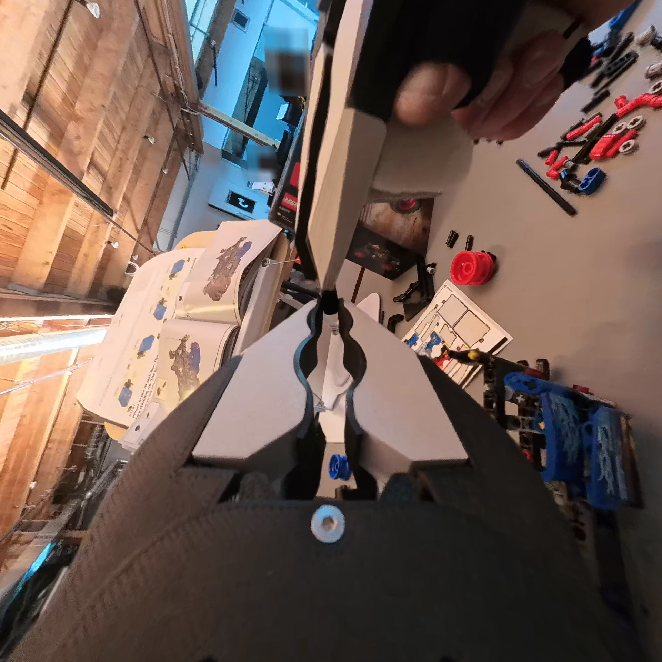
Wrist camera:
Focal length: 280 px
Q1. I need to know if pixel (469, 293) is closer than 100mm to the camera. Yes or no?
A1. no

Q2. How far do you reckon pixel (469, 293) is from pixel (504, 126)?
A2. approximately 160mm

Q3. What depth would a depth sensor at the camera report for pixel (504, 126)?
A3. approximately 128mm

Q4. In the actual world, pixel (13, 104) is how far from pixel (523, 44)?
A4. approximately 4185mm

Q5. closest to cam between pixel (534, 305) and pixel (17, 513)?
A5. pixel (534, 305)

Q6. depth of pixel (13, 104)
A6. approximately 2464mm

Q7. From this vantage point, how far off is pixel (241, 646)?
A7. approximately 37mm

